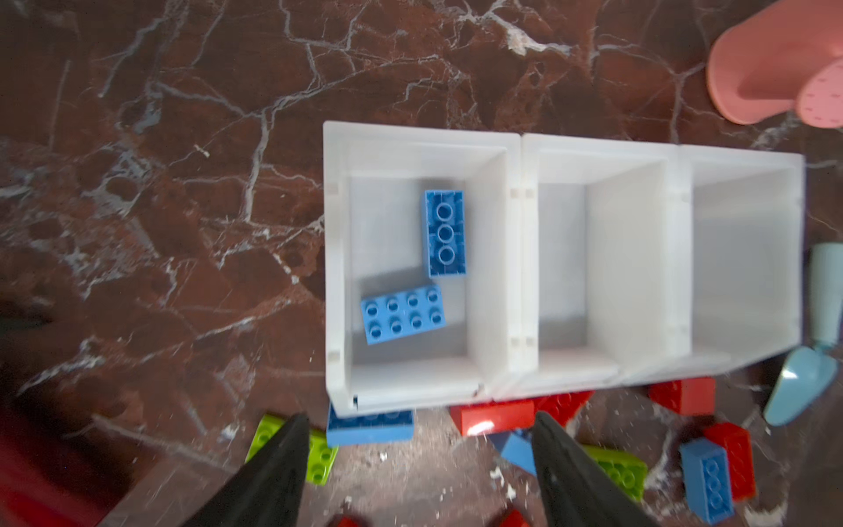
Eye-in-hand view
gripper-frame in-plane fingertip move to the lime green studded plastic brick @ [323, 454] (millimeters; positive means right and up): [-75, -144]
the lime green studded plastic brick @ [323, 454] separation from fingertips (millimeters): 183
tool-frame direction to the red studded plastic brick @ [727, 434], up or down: down
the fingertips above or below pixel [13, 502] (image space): above
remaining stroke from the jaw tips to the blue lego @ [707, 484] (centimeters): 11
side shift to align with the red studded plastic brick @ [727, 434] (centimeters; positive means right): +31
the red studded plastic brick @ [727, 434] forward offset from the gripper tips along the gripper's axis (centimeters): 13
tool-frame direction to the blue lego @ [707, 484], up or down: down
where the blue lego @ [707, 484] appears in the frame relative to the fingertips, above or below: below
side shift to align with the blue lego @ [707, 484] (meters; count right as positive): +0.29
